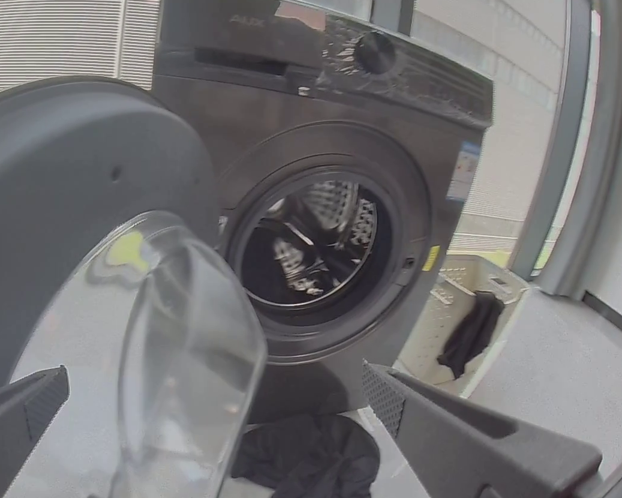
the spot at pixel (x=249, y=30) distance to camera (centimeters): 32
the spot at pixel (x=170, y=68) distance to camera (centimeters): 31
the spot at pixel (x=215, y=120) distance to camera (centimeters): 36
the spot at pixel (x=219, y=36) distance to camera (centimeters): 31
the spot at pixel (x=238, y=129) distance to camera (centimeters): 38
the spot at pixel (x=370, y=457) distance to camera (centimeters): 71
